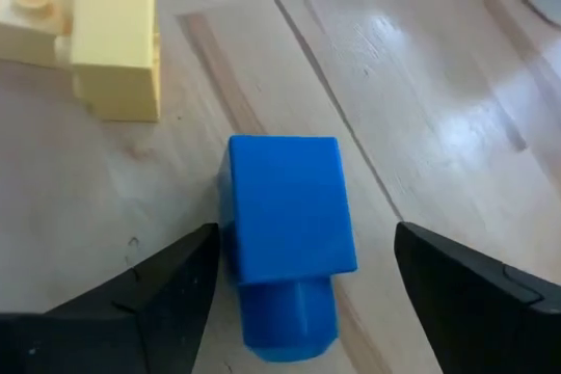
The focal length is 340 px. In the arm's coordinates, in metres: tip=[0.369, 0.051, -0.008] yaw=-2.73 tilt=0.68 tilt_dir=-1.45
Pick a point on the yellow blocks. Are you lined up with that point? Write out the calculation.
Yellow blocks: at (108, 42)
Where the gripper would land if lowered straight down: (316, 242)
Error right in the image ≈ -0.061 m
Error up in the image ≈ 0.043 m
Image right, in the arm's axes = (cos(yaw), sin(yaw)) = (cos(-2.73), sin(-2.73)) = (-0.916, -0.400)
Image up, in the arm's axes = (-sin(yaw), cos(yaw)) = (0.400, -0.916)
Move = error right × image right + error up × image up = -0.061 × (-0.916, -0.400) + 0.043 × (0.400, -0.916) = (0.073, -0.015) m
Goal = tip + move = (0.369, 0.051) + (0.073, -0.015) = (0.442, 0.036) m
Length of the move = √(0.073² + (-0.015)²) = 0.075 m
Lined up (within 0.02 m)? 0.075 ≥ 0.02, so no
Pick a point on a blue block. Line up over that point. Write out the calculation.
Blue block: at (287, 244)
Where the gripper would land if lowered straight down: (316, 242)
Error right in the image ≈ -0.016 m
Error up in the image ≈ -0.004 m
Image right, in the arm's axes = (cos(yaw), sin(yaw)) = (cos(-2.73), sin(-2.73)) = (-0.916, -0.400)
Image up, in the arm's axes = (-sin(yaw), cos(yaw)) = (0.400, -0.916)
Move = error right × image right + error up × image up = -0.016 × (-0.916, -0.400) + (-0.004) × (0.400, -0.916) = (0.013, 0.010) m
Goal = tip + move = (0.369, 0.051) + (0.013, 0.010) = (0.382, 0.061) m
Length of the move = √(0.013² + 0.010²) = 0.016 m
Lined up already (within 0.02 m)? 0.016 < 0.02, so yes
